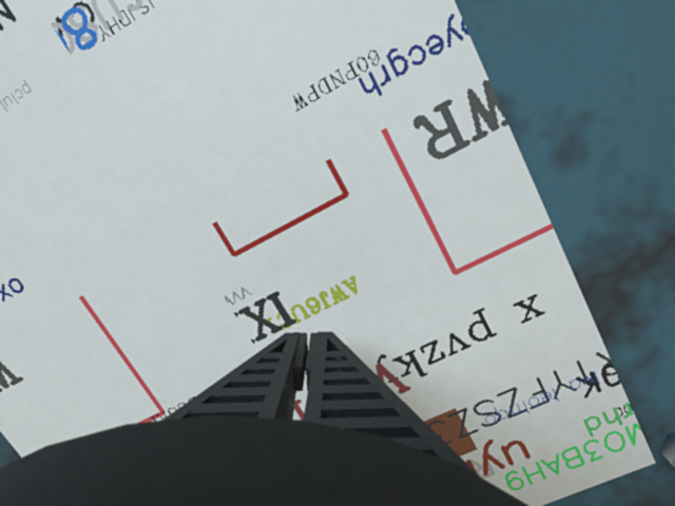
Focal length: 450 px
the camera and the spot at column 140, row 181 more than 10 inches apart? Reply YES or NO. NO.
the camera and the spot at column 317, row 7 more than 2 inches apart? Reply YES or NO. YES.
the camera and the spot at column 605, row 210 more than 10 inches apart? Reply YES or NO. NO.
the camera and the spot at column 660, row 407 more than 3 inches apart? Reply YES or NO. YES.
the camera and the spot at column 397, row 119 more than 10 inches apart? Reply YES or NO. NO.
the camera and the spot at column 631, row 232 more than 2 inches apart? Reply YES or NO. YES.
